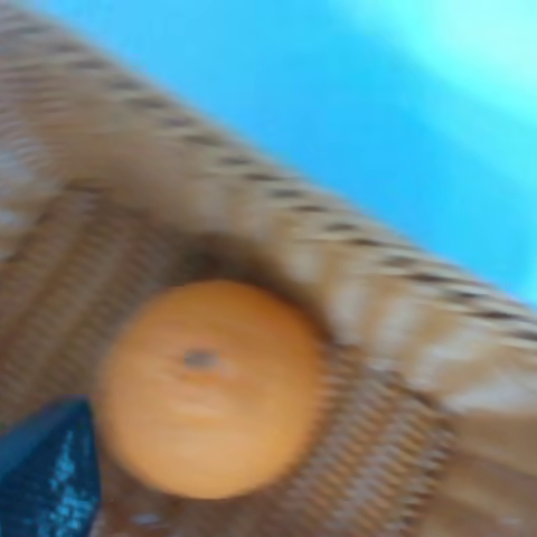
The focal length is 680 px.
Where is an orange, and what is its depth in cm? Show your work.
Pixel: (207, 386)
Endpoints: (203, 499), (218, 280)
Apparent size = √((218 - 203)² + (499 - 280)²) = 220 px
Actual size ≈ 8.5 cm
Depth = focal length × actual size / apparent size = 680 × 8.5 / 220 = 26.3 cm
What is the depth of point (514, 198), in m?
0.32
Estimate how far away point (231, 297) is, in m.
0.27
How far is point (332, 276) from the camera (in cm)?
27.3
